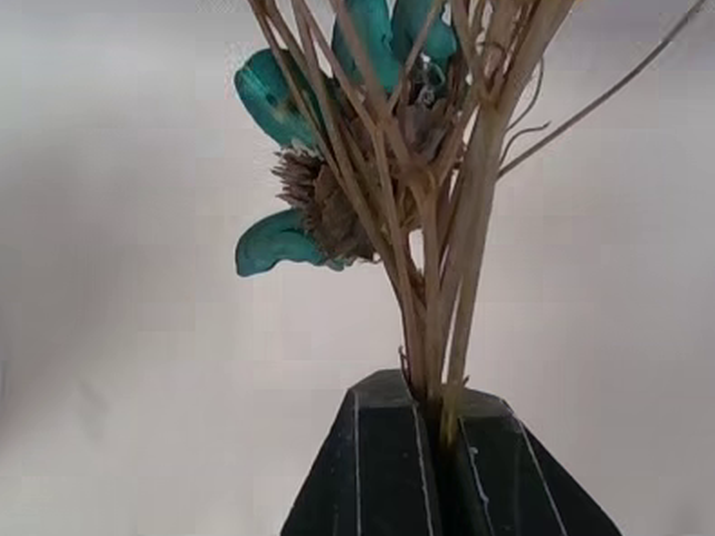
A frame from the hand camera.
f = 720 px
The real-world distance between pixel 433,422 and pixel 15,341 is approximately 0.177 metres.
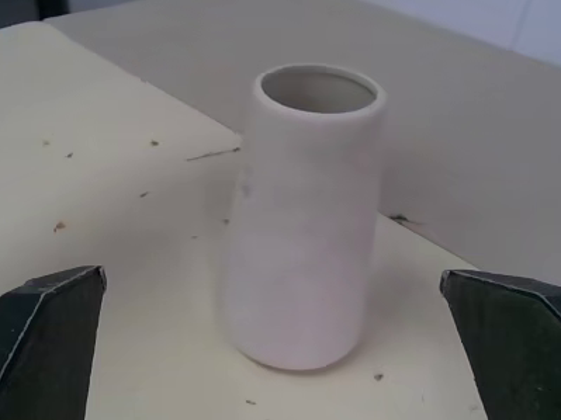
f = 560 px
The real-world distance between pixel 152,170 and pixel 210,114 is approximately 0.111 metres.
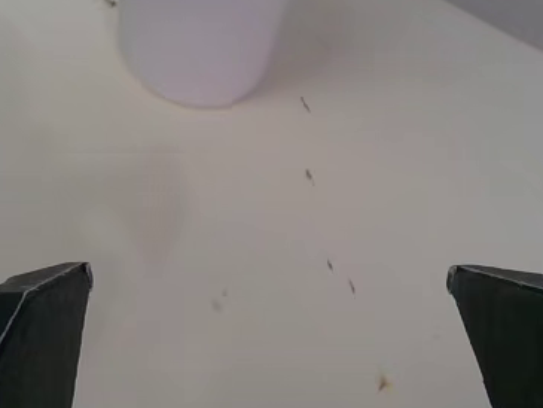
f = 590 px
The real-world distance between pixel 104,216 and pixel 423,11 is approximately 0.258 metres.
